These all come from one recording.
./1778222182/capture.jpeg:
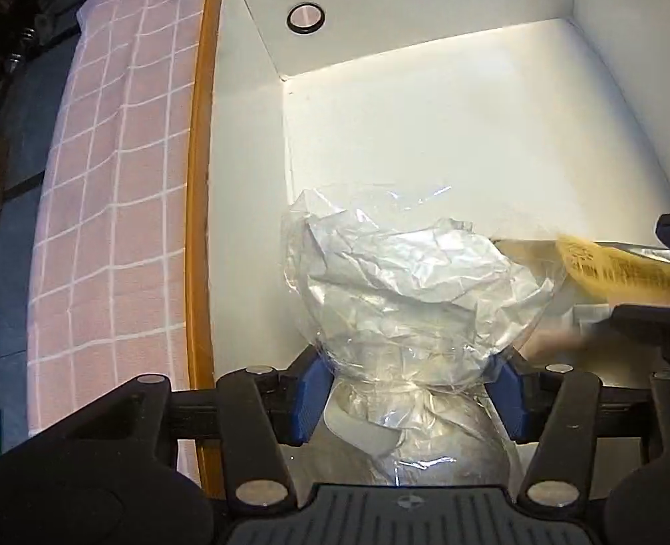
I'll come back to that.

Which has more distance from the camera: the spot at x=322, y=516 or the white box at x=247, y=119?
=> the white box at x=247, y=119
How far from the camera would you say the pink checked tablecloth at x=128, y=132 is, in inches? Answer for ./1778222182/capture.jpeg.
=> approximately 13.4 inches
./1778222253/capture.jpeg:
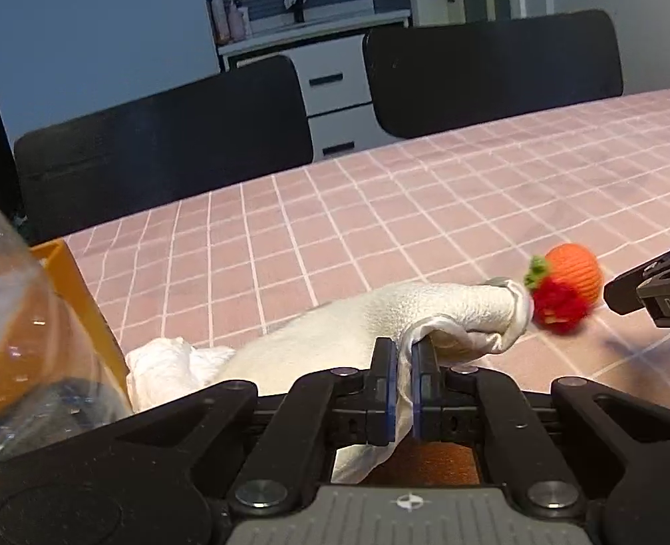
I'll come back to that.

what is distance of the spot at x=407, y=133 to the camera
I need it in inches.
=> approximately 26.8 inches
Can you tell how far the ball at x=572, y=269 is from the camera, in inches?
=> approximately 10.2 inches
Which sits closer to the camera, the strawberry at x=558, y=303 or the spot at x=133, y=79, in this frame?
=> the strawberry at x=558, y=303
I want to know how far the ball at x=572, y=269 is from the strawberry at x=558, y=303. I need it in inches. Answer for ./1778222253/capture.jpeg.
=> approximately 0.8 inches
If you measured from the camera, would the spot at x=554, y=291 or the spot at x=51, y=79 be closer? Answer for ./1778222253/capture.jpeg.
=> the spot at x=554, y=291
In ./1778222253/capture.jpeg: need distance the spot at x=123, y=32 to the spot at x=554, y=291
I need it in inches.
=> approximately 69.3 inches
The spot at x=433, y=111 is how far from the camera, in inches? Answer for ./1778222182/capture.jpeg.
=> approximately 11.0 inches
